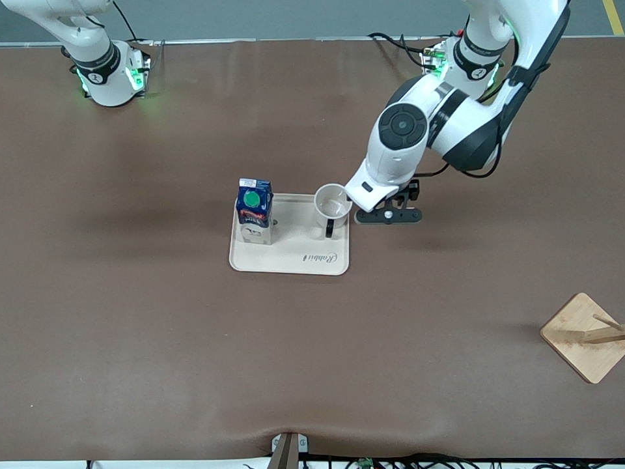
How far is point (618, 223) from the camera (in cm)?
113.1
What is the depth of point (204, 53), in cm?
134.5
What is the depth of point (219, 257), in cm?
111.5
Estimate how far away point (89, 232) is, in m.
1.146
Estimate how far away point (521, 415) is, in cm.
96.8
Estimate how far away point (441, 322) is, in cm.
104.4
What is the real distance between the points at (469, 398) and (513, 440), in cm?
12.3
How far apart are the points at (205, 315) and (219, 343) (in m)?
0.078
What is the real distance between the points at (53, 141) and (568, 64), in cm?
156.0
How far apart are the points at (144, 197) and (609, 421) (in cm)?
124.6
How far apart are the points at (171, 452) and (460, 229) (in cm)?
88.6
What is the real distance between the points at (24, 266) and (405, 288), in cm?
98.3
